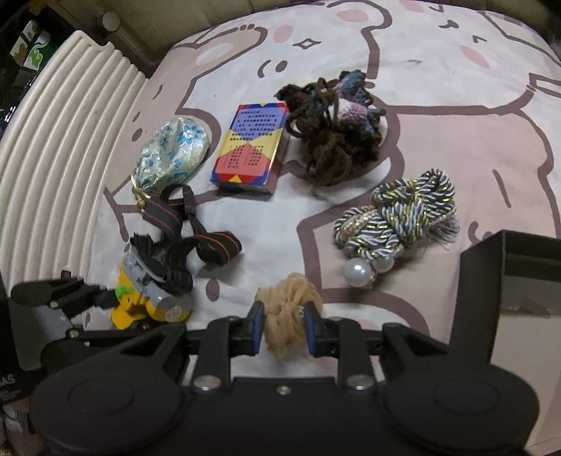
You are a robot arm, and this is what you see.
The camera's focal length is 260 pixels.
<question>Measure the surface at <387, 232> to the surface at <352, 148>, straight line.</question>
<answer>approximately 64 mm</answer>
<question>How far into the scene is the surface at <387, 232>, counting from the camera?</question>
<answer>approximately 156 mm</answer>
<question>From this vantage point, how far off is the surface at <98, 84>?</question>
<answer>approximately 274 mm</answer>
